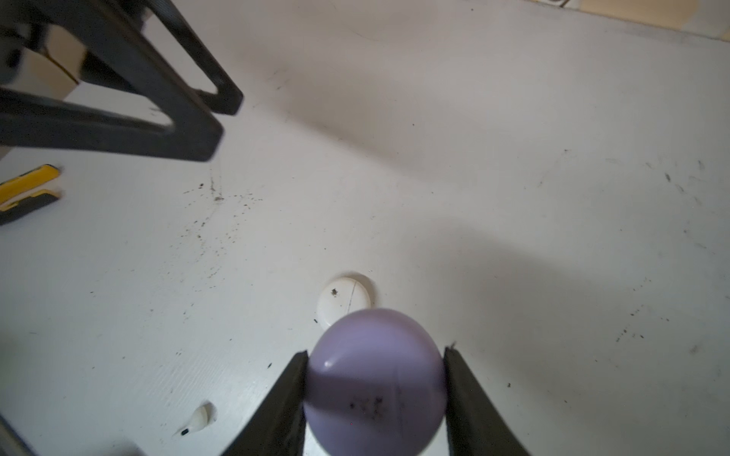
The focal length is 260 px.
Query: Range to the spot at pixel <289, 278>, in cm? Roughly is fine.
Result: Close to 26 cm.
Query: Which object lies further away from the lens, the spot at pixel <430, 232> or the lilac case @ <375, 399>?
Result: The spot at pixel <430, 232>, by depth.
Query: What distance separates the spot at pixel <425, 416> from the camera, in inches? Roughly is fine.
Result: The spot at pixel <425, 416> sits about 3 in away.
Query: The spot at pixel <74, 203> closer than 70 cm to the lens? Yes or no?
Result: yes
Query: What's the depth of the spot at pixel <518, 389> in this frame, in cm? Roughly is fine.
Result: Close to 21 cm.
